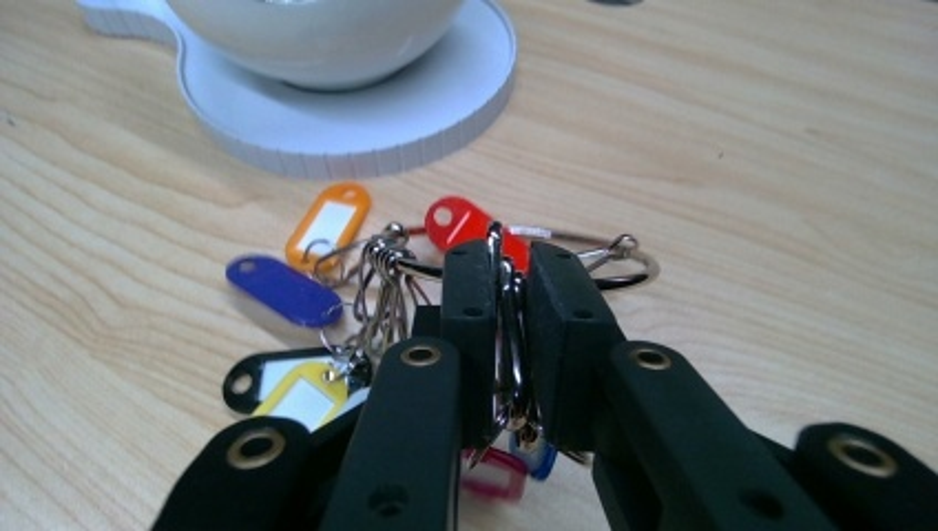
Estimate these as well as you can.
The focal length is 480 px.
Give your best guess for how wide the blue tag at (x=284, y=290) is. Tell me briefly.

The width of the blue tag at (x=284, y=290) is 1.6 centimetres.

